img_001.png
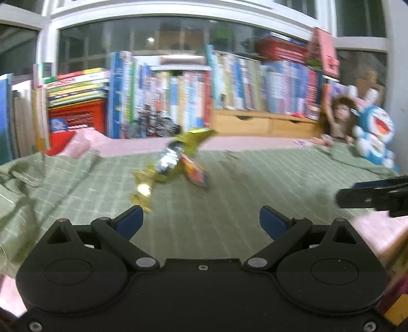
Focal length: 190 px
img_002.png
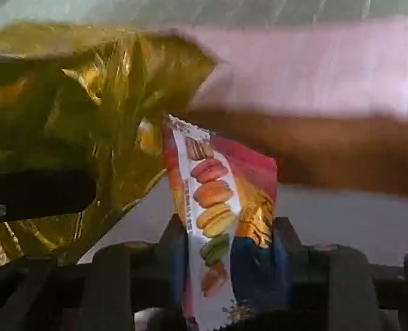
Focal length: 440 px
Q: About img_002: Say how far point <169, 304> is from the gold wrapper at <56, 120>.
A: approx 0.08 m
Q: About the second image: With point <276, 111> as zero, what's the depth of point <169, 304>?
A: Depth difference is -0.12 m.
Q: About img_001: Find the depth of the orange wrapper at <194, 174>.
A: Roughly 0.32 m.
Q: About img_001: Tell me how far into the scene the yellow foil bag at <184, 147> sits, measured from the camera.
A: Approximately 0.32 m.
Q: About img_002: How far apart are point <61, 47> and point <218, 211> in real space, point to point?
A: About 0.07 m apart.
